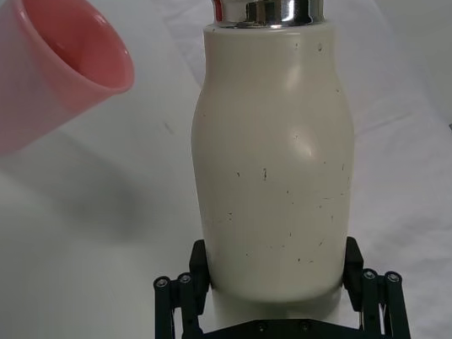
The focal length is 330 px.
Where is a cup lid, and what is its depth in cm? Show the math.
Position in the image: (53, 61)
Opposite edges: (5, 3), (68, 120)
Apparent span = √((68 − 5)² + (120 − 3)²) = 133 px
Actual span ≈ 6.0 cm
Depth = focal length × actual span / apparent span = 330 × 6.0 / 133 = 14.9 cm
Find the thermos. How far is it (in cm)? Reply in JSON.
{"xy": [277, 171], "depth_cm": 11.3}
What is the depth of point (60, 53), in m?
0.194
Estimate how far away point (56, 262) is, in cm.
18.6
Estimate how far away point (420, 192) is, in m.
0.534
